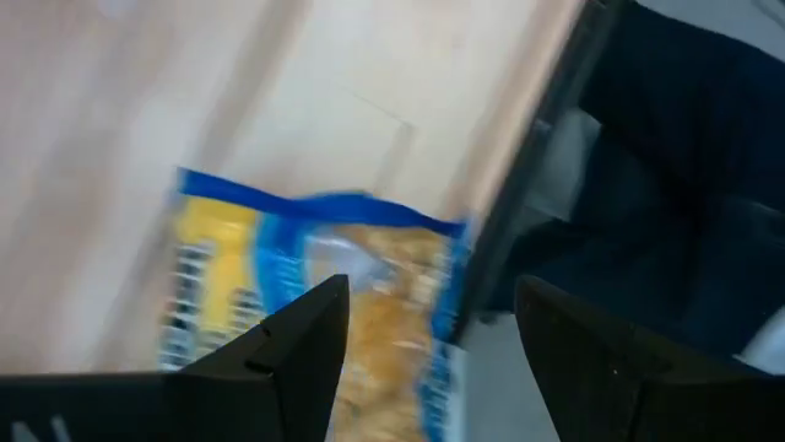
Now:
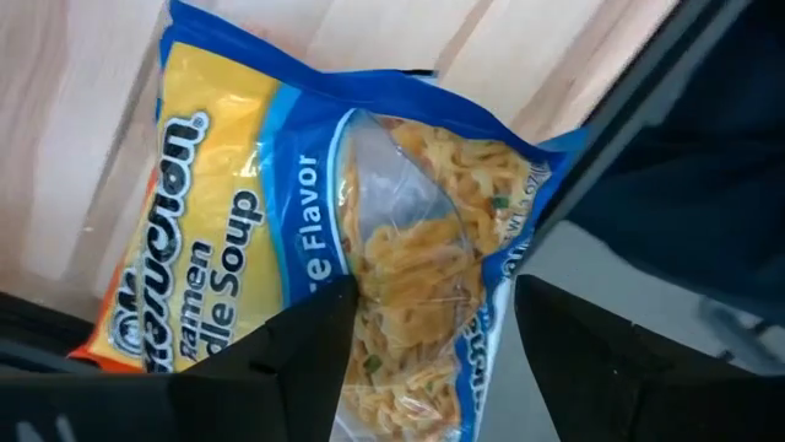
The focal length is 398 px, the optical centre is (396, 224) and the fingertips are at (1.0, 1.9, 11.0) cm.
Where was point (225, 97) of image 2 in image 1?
[221, 226]
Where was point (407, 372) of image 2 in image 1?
[379, 410]
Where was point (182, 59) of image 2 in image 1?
[190, 207]
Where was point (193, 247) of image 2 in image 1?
[208, 336]
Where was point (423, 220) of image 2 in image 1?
[374, 285]
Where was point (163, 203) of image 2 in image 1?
[184, 310]
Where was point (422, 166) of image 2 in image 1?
[368, 249]
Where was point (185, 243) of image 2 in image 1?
[202, 334]
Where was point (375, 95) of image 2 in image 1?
[331, 211]
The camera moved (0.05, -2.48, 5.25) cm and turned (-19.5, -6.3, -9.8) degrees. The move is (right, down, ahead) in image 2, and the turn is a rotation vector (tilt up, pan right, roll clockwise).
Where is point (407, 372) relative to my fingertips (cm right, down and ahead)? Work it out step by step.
Match in image 1: (379, 410)
Lens distortion: small
With the camera's turn undone = (379, 410) rotated by (19.5, 6.3, 9.8) degrees = (405, 262)
Parallax in y = 262 - 372 = -110 px
Pixels from centre = 262 - 224 = 38 px
Depth = (focal length · move down - pixels from centre · move ahead) / parallax = (398 · (-2.48) - 38 · 5.25) / (-110) = (-987.04 - 199.5) / (-110) = -1186.54 / (-110) = 10.8 cm
Right of the camera = (x - centre x) · depth / focal length = (407 - 396) · 10.8 / 398 = 0.3 cm
Down from the camera = (y - centre y) · depth / focal length = (372 - 224) · 10.8 / 398 = 4.0 cm
From the fingertips = (right, down, depth) - fingertips = (0.3, 4.0, 10.8) - (1.0, 1.9, 11.0) = (-0.7, 2.1, -0.2) cm
Between the fingers? no
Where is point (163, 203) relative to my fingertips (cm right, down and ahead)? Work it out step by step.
Match in image 1: (184, 310)
Lens distortion: small
With the camera's turn undone = (184, 310) rotated by (19.5, 6.3, 9.8) degrees = (238, 141)
Parallax in x = 238 - 163 = 75 px
Pixels from centre = 238 - 396 = -158 px
Depth = (focal length · move right - pixels from centre · move ahead) / parallax = (398 · 0.05 - (-158) · 5.25) / 75 = (19.9 - (-829.5)) / 75 = 849.4 / 75 = 11.3 cm
Right of the camera = (x - centre x) · depth / focal length = (163 - 396) · 11.3 / 398 = -6.6 cm
Down from the camera = (y - centre y) · depth / focal length = (203 - 224) · 11.3 / 398 = -0.6 cm
From the fingertips = (right, down, depth) - fingertips = (-6.6, -0.6, 11.3) - (1.0, 1.9, 11.0) = (-7.6, -2.5, 0.3) cm
Between the fingers? no
